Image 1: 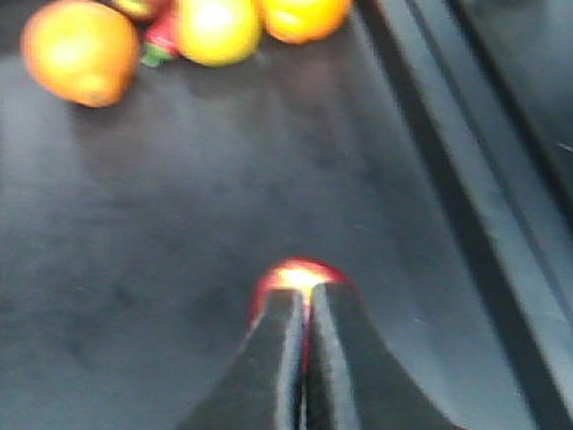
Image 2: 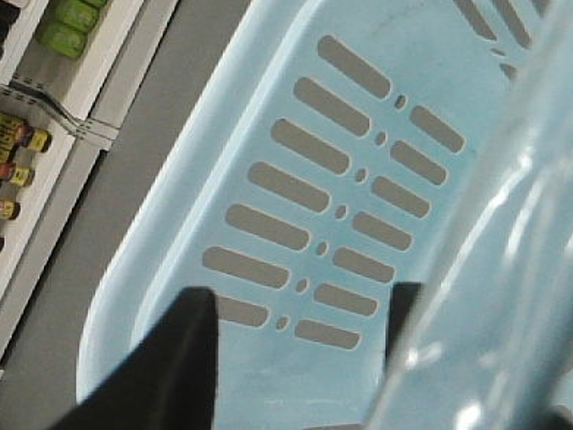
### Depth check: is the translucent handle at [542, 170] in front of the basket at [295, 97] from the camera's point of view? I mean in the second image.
yes

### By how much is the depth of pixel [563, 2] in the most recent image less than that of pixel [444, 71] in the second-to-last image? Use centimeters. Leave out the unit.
48.9

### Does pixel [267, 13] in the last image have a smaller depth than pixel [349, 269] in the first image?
yes

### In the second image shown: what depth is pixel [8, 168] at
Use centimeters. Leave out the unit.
252.2

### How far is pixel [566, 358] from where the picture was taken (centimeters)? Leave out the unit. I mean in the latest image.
7.9

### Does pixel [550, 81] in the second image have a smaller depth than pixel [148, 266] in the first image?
yes

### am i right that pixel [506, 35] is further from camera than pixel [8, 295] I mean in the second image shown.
no

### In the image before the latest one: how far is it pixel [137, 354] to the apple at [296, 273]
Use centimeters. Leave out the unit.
14.5

